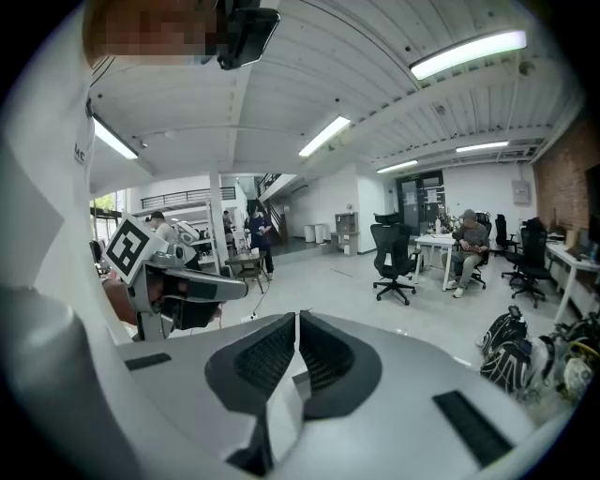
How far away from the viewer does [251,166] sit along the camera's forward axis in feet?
9.956

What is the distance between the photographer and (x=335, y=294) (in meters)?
2.006

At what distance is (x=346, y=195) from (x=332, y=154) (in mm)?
1235

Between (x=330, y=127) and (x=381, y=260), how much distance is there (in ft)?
6.068

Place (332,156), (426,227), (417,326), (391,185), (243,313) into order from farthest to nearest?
1. (391,185)
2. (332,156)
3. (426,227)
4. (243,313)
5. (417,326)

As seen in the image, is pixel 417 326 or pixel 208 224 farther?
pixel 208 224

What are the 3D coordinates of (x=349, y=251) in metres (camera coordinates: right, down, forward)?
(1.334, 0.242, 3.733)

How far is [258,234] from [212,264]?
168.0 centimetres

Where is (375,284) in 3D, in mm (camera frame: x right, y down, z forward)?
(1153, 639, 1978)

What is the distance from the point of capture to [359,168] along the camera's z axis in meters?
3.457

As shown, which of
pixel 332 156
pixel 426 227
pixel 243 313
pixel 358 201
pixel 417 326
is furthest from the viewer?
pixel 358 201

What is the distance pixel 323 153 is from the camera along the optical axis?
271.6cm

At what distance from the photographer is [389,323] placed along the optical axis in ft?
4.048

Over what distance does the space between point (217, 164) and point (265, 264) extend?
2.456 metres

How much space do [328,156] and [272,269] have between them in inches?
116.41

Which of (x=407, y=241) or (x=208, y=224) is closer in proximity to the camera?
(x=407, y=241)

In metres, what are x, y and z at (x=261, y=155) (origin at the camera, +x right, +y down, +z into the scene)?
(-0.859, -1.929, 2.765)

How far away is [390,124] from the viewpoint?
1.778 m

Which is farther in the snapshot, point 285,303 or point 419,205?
point 419,205

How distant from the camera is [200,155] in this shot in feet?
7.290

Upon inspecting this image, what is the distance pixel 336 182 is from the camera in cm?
401.8

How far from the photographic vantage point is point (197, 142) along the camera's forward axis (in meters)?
1.817

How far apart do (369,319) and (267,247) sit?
2.149m
